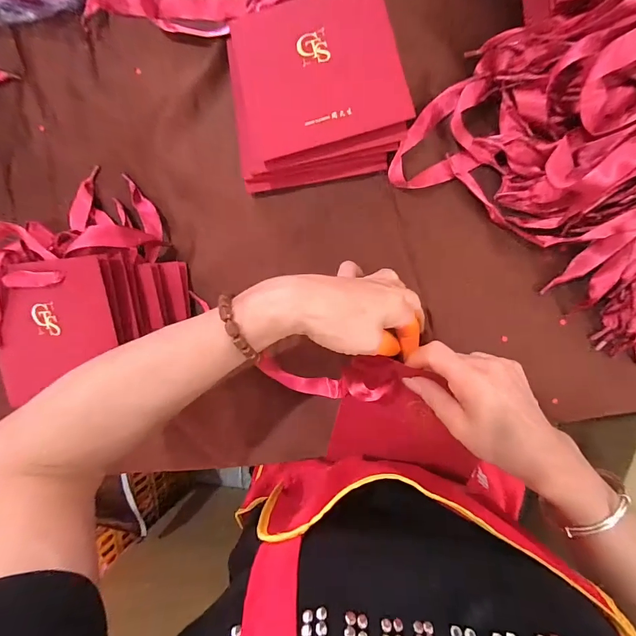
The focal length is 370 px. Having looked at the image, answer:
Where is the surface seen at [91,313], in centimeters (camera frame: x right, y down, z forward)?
(-19.9, -0.4, 33.7)

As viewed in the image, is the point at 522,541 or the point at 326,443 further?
the point at 326,443

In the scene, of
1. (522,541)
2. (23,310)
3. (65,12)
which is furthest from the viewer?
(65,12)

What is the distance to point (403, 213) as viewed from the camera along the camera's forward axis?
0.355 meters

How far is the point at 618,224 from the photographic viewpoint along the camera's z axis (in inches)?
11.42

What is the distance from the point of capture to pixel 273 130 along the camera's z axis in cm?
33.2

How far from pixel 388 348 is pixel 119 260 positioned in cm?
25.2

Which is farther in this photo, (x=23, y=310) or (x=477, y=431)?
(x=23, y=310)

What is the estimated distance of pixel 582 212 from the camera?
29.4 cm

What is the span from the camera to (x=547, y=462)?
23.7cm

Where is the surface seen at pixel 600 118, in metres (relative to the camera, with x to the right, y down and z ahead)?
(0.226, -0.159, 0.277)

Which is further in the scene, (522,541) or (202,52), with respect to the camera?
(202,52)

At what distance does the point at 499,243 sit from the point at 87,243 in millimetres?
375

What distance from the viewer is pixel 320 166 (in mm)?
341

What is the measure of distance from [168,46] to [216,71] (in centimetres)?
5.7

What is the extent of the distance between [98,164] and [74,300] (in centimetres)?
15.7

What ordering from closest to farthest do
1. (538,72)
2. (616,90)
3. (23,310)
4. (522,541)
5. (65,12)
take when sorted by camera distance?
(522,541) → (616,90) → (538,72) → (23,310) → (65,12)

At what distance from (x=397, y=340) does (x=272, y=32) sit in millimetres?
300

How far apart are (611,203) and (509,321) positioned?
0.419ft

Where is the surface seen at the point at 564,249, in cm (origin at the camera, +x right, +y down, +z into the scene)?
(23.1, -6.4, 32.7)

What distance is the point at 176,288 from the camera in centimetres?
37.5

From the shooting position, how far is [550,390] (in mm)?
337

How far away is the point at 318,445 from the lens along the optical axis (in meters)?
0.364
